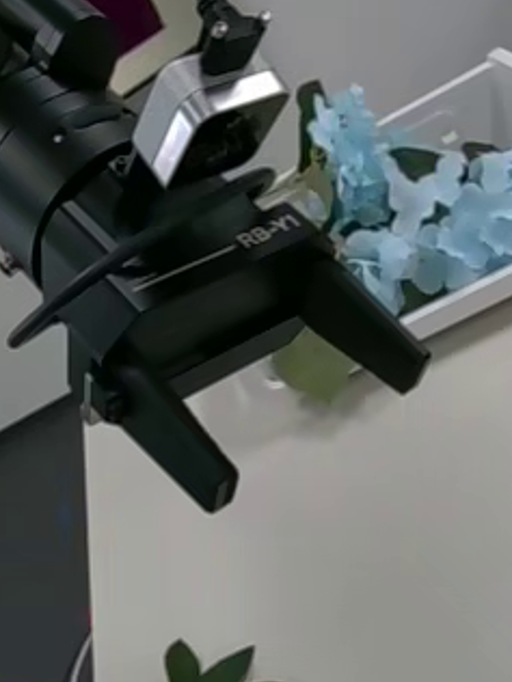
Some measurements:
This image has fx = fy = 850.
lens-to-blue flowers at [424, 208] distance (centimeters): 74
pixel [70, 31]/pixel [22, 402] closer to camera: pixel [70, 31]
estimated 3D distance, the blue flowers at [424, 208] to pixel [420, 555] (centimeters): 31
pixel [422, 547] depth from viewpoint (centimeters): 58
